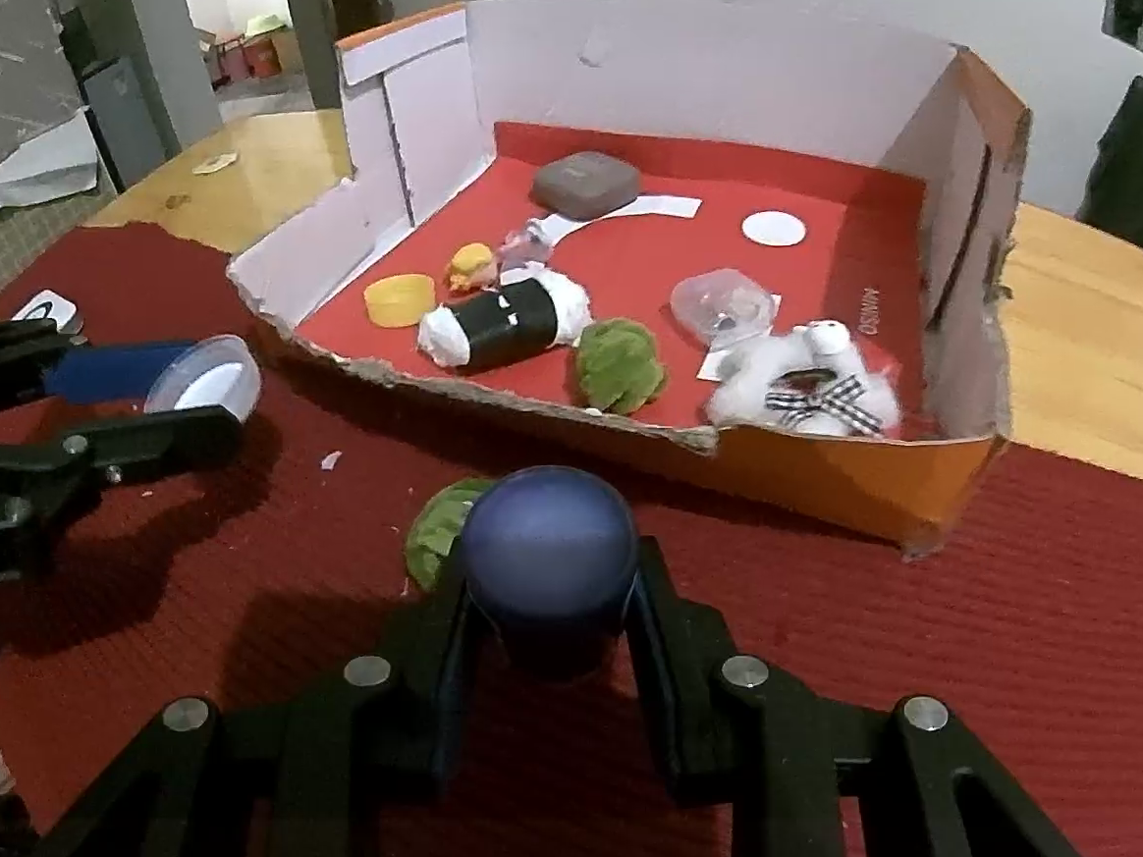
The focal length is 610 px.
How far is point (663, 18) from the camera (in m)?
0.227
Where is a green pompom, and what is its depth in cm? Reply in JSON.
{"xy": [623, 374], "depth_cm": 18.4}
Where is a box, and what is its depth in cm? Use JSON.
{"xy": [781, 81], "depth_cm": 23.4}
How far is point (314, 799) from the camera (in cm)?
5.2
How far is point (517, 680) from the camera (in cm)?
14.3
